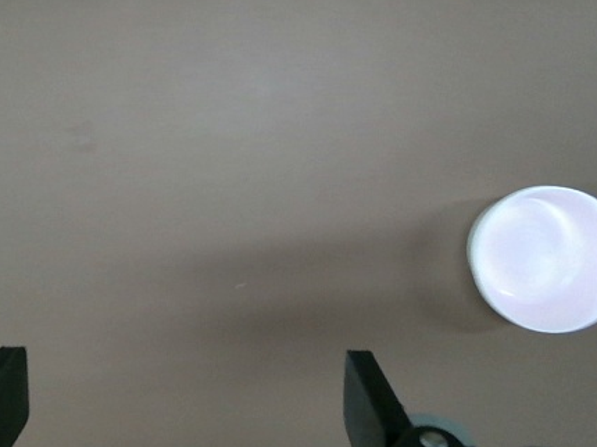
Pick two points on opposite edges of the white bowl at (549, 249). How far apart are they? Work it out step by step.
Physical size ≈ 12.1 cm
Edge pixels: (550, 186), (550, 332)
Apparent size = 332 - 186 = 146 px
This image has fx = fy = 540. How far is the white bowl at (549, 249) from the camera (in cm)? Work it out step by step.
Depth = focal length * physical size / apparent size = 540 * 12.1 / 146 = 44.8 cm
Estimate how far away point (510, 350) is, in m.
0.482
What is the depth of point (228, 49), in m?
0.501
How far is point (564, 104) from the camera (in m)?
0.473
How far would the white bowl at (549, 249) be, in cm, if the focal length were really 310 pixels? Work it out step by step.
Depth = focal length * physical size / apparent size = 310 * 12.1 / 146 = 25.7 cm
